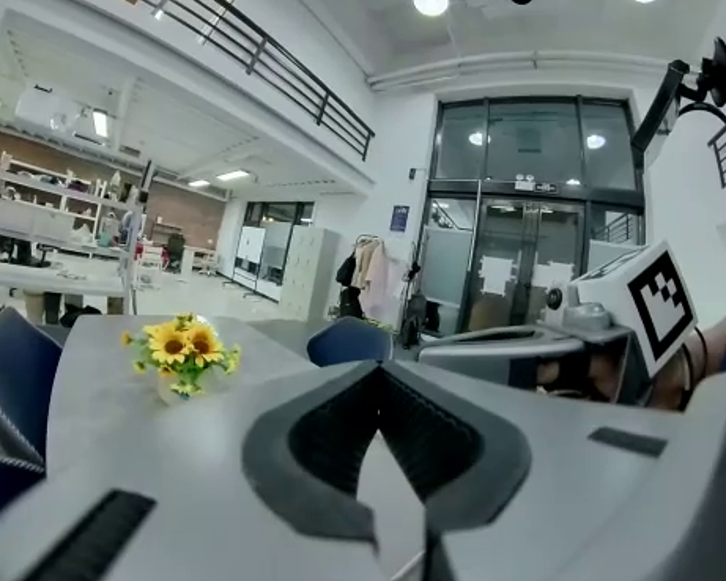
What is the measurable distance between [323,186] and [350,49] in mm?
2760

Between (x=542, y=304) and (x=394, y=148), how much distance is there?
3776 mm

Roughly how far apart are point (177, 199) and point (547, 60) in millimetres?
8690

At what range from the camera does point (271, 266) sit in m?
5.482

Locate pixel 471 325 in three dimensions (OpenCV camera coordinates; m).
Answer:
(1.724, 0.594, 3.625)

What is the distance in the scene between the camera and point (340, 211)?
4588mm

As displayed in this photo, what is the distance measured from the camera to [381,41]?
3.118 meters

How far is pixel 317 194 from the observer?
4.910m

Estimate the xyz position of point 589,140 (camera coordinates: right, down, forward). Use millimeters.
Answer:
(3775, -2319, 2449)

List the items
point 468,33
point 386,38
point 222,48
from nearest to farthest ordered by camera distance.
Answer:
1. point 222,48
2. point 468,33
3. point 386,38

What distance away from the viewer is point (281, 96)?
2.326m

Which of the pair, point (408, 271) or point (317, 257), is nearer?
point (408, 271)

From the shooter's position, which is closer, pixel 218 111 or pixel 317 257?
pixel 218 111

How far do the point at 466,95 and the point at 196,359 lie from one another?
531.7 cm

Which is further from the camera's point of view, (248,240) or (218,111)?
(248,240)

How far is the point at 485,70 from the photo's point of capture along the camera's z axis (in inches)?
107.02

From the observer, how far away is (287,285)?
184.69 inches

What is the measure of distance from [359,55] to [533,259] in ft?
15.741

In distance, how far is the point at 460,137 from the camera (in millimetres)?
3638

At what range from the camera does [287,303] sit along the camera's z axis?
466.5cm

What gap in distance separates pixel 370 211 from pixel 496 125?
9.511 ft

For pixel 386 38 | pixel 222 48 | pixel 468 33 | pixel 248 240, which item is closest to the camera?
pixel 222 48

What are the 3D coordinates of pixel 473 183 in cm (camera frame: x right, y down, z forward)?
(188.5, -178.6, 352.0)
